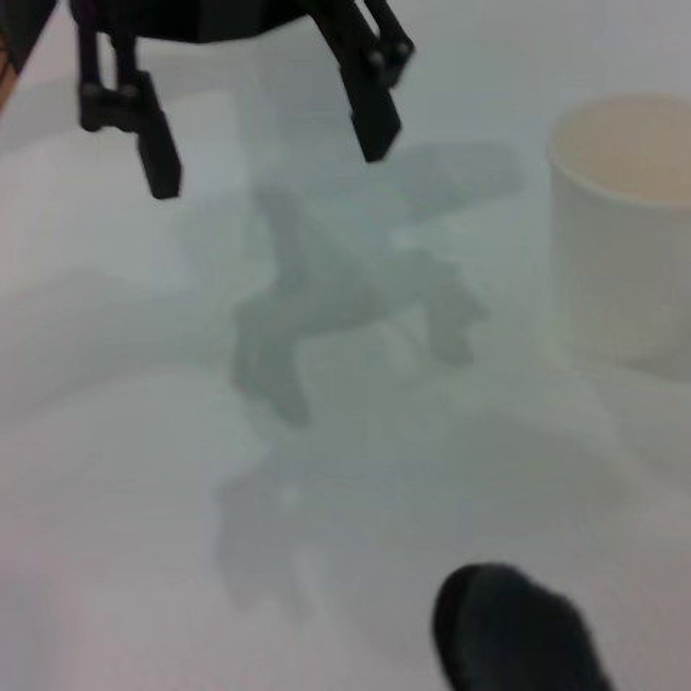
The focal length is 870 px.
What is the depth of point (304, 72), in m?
0.54
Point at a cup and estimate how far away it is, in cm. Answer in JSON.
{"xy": [655, 173], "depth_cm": 33.5}
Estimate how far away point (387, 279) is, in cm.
39.8
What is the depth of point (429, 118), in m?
0.50
